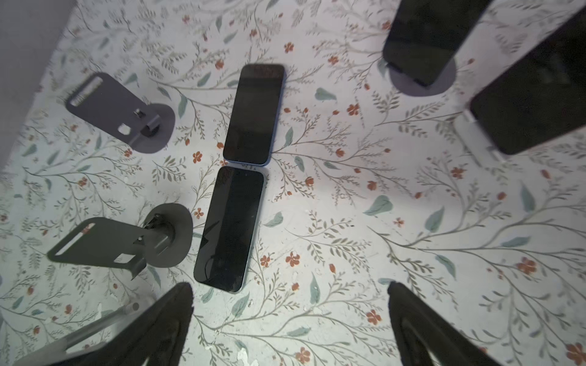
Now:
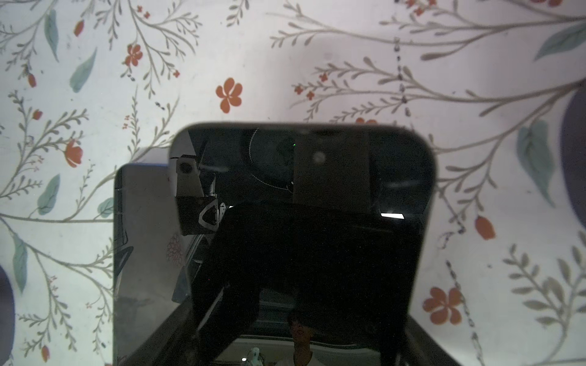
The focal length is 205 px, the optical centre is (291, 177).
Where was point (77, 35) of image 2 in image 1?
[230, 25]
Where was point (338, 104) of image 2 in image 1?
[325, 51]
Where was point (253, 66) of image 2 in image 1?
[298, 39]
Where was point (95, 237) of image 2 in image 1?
[223, 94]
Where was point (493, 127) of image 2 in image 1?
[371, 59]
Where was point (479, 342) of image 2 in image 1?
[363, 119]
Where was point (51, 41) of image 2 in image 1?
[218, 26]
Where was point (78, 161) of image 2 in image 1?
[221, 67]
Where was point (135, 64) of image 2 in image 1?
[253, 36]
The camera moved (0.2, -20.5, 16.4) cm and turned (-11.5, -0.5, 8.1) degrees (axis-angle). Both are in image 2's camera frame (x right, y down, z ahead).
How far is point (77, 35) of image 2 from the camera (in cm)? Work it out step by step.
In image 1: (230, 25)
Lens distortion: small, but non-square pixels can throw off triangulation
Estimated depth ≈ 13.6 cm
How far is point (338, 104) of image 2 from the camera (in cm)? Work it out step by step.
In image 1: (325, 51)
Lens distortion: small, but non-square pixels can throw off triangulation
Estimated depth ≈ 10.1 cm
